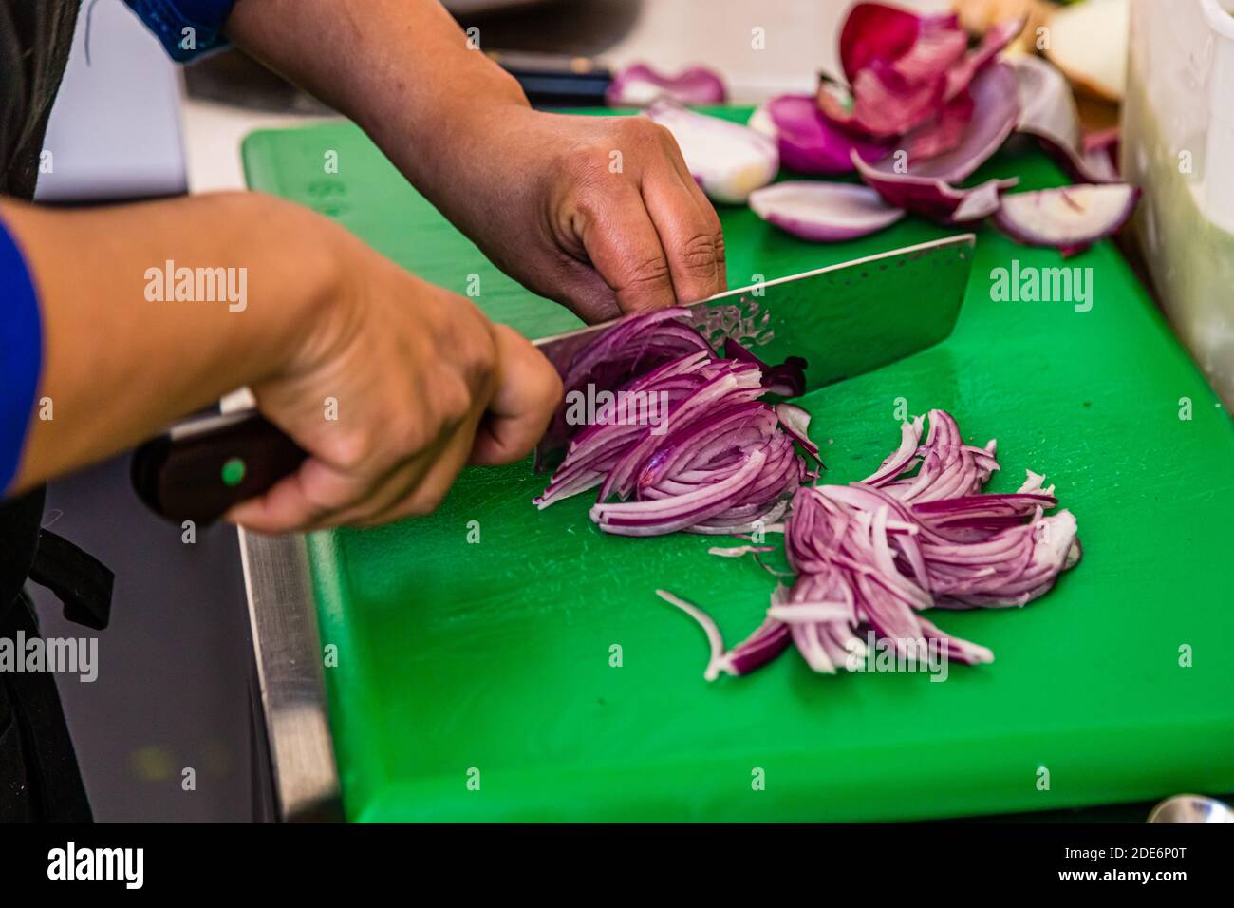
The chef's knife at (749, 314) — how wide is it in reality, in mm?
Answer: about 43 mm
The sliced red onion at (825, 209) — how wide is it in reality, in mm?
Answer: about 33 mm
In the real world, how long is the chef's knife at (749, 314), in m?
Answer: about 0.259 m
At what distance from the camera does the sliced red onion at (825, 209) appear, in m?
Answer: about 0.715 m
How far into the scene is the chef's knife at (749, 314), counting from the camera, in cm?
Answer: about 60.3 cm
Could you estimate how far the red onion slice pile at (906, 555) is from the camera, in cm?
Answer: about 54.6 cm
